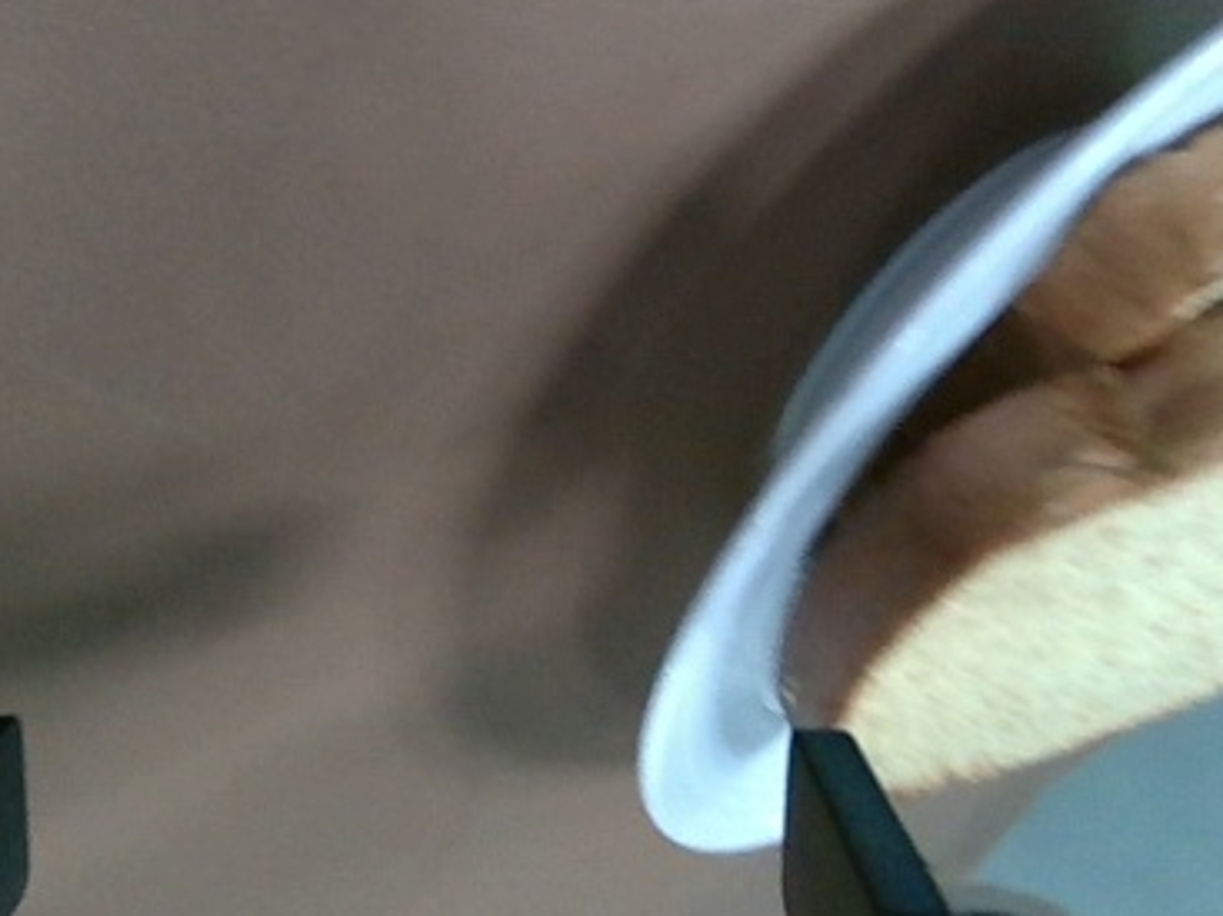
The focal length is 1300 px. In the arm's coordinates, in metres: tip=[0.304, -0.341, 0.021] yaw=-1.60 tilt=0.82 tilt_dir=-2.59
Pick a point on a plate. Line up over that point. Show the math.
Plate: pixel (794, 551)
Spot straight below the gripper: (290, 601)
Error right in the picture ≈ 0.070 m
Error up in the picture ≈ -0.004 m
Picture right, in the arm's axes = (cos(yaw), sin(yaw)) = (cos(-1.60), sin(-1.60)) = (-0.029, -1.000)
Picture up, in the arm's axes = (-sin(yaw), cos(yaw)) = (1.000, -0.029)
Move = error right × picture right + error up × picture up = 0.070 × (-0.029, -1.000) + (-0.004) × (1.000, -0.029) = (-0.006, -0.070) m
Target = tip + move = (0.304, -0.341) + (-0.006, -0.070) = (0.298, -0.411) m
Distance to move = √((-0.006)² + (-0.070)²) = 0.070 m
Lined up before the move (within 0.02 m)? 0.070 ≥ 0.02, so no
